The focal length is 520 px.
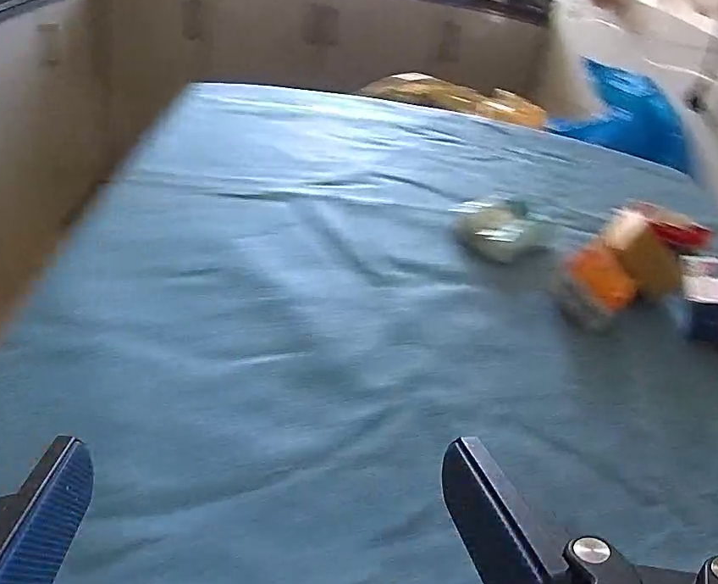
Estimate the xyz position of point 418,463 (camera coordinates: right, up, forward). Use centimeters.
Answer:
(2.9, -7.8, 22.9)

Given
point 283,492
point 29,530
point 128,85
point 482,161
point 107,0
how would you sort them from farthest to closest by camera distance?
point 128,85 → point 107,0 → point 482,161 → point 283,492 → point 29,530

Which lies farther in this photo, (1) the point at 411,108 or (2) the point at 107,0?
(2) the point at 107,0

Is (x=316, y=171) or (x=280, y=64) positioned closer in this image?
(x=316, y=171)

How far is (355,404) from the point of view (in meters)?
0.250

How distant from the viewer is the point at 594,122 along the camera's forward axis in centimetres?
83.0

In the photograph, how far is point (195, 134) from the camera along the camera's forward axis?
18.18 inches

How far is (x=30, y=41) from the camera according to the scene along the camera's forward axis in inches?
39.73

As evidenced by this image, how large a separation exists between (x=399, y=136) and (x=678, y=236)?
30.2cm

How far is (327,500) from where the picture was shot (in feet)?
0.675

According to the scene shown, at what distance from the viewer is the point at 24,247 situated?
1.177m

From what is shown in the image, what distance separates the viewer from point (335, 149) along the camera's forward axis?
18.71 inches

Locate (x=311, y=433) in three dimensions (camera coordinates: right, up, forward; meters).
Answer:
(-0.021, -0.064, 0.231)

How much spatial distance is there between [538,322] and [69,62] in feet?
4.826

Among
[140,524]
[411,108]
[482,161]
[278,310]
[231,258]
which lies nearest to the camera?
[140,524]

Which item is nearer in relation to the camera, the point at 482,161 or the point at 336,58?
the point at 482,161

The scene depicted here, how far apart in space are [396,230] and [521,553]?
31.6 cm

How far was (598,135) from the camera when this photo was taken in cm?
82.6

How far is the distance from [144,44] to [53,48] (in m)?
0.350

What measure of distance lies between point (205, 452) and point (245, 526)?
1.57 inches

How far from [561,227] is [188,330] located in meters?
0.328

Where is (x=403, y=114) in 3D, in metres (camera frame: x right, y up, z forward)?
(0.057, 0.207, 0.586)

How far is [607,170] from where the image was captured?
0.579 meters
